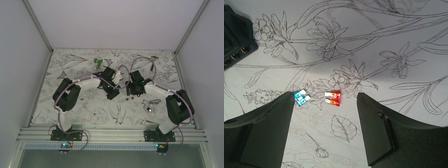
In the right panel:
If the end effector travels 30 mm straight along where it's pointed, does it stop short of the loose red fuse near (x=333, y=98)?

no

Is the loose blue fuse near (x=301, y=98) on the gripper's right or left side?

left

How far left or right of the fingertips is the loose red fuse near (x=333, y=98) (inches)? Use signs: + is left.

-0.5

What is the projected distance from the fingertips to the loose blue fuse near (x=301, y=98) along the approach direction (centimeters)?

1.7

